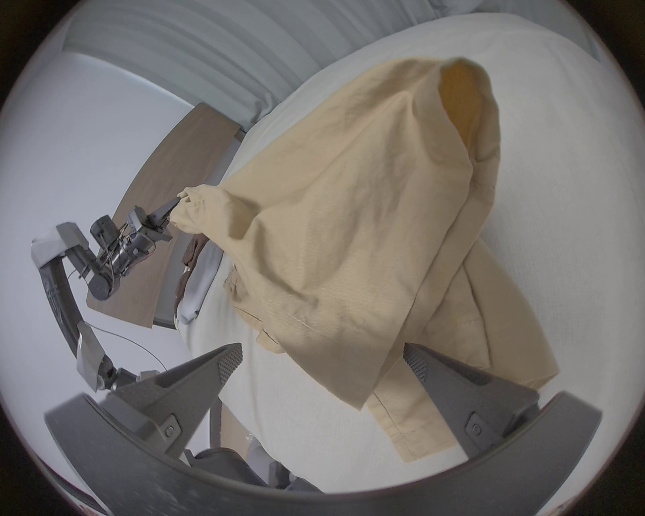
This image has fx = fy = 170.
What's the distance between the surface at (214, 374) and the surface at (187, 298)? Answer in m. 0.510 m
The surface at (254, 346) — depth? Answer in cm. 21.9 cm
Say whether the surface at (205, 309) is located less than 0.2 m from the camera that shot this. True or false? false
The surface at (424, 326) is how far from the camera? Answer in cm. 9.7 cm
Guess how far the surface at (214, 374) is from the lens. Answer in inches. 2.4 in
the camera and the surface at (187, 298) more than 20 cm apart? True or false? true
